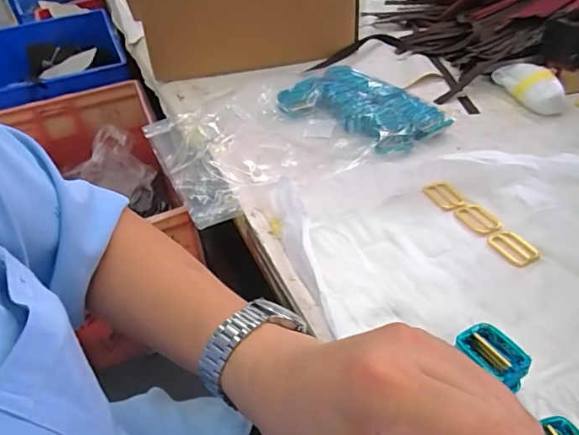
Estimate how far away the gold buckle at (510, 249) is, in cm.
46.2
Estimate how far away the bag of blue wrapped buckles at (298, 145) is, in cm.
64.9
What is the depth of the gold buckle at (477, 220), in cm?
49.9
